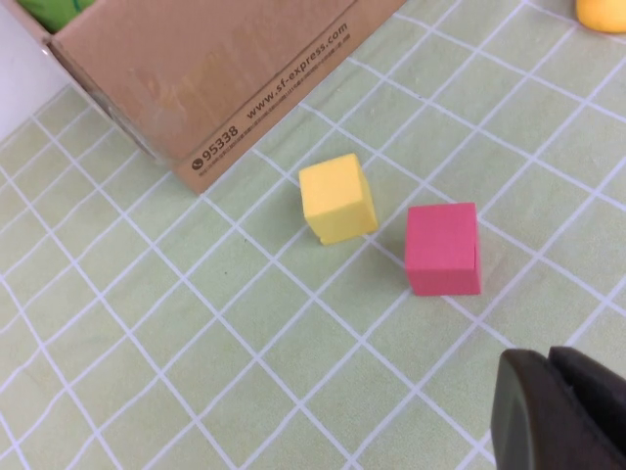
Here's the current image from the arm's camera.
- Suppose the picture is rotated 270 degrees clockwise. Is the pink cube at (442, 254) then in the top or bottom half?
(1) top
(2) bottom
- 1
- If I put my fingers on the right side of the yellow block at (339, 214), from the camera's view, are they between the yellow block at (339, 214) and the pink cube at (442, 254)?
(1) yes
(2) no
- 1
